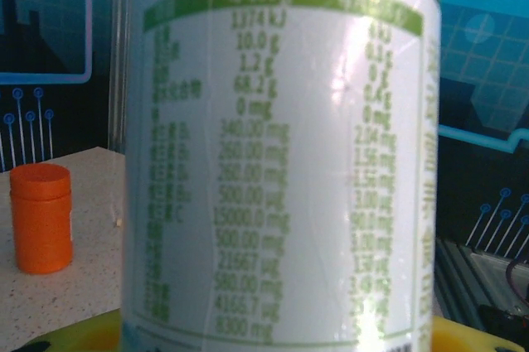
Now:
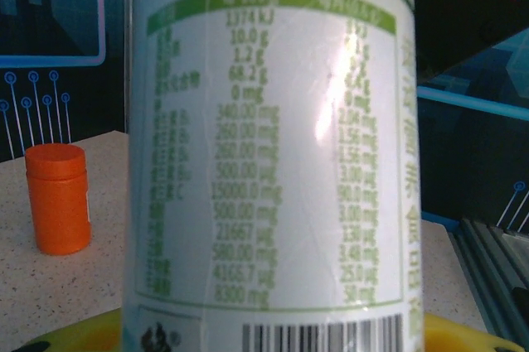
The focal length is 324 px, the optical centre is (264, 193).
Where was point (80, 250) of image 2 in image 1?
[61, 269]
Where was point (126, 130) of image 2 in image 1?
[110, 145]
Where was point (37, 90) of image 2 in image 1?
[21, 107]
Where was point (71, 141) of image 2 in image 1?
[53, 157]
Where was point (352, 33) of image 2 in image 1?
moved
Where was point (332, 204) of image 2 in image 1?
moved
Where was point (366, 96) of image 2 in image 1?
moved
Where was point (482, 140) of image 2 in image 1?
[452, 164]
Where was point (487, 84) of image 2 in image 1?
[455, 113]
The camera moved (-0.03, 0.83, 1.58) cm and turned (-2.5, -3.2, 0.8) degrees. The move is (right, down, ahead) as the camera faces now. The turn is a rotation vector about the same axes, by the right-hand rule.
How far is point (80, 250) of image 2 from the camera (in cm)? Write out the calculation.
Match in image 1: (61, 269)
Lens distortion: small
With the camera's turn undone = (61, 269) rotated by (2.5, 3.2, -0.8) degrees = (88, 255)
Parallax in x = 88 - 80 = 8 px, too small to triangulate
Depth ≈ 35.4 cm
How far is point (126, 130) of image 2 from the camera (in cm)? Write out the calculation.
Match in image 1: (110, 145)
Lens distortion: small
With the camera's turn undone = (110, 145) rotated by (2.5, 3.2, -0.8) degrees = (130, 134)
Parallax in x = 130 - 126 = 4 px, too small to triangulate
Depth ≈ 74.7 cm
